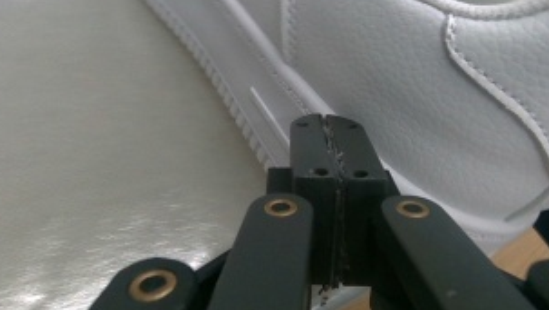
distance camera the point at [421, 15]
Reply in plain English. Somewhere near 98mm.
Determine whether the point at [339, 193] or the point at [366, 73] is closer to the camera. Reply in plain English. The point at [339, 193] is closer.
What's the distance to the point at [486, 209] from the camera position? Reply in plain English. The point at [486, 209] sits about 124mm away.
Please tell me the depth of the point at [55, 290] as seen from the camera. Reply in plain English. Estimated at 266mm.
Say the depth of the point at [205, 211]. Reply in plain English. It's roughly 339mm from the lens.
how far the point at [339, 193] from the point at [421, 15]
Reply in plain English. Approximately 51mm.
